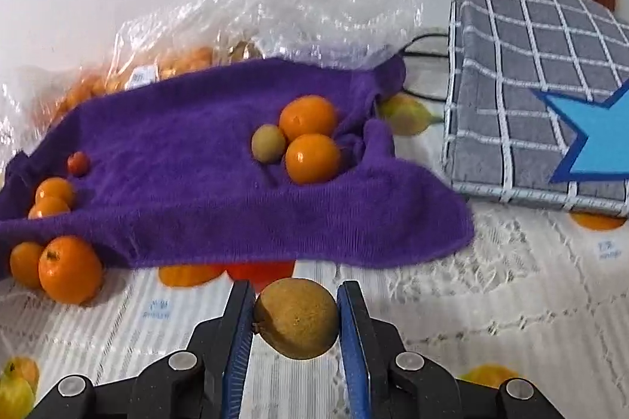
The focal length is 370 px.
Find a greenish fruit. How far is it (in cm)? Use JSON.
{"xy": [268, 144], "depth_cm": 24.6}
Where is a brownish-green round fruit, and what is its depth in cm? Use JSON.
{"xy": [296, 318], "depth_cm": 10.1}
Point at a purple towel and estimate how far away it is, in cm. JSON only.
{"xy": [200, 174], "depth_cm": 26.4}
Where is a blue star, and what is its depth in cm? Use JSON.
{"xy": [585, 107], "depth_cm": 20.5}
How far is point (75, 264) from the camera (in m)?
0.18
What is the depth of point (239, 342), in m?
0.09
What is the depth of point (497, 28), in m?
0.27
